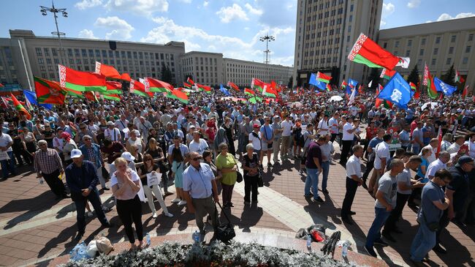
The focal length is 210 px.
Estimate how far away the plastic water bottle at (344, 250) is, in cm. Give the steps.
Edge pixels: (347, 240), (343, 258)
Actual size ≈ 28.9 cm
Size in pixels = √((347 − 343)² + (258 − 240)²) = 18 px
Depth = focal length × actual size ÷ size in pixels = 210 × 28.9 ÷ 18 = 337.2 cm
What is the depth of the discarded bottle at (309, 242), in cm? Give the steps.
Edge pixels: (309, 234), (309, 250)
Actual size ≈ 26.8 cm
Size in pixels = 250 − 234 = 16 px
Depth = focal length × actual size ÷ size in pixels = 210 × 26.8 ÷ 16 = 351.8 cm
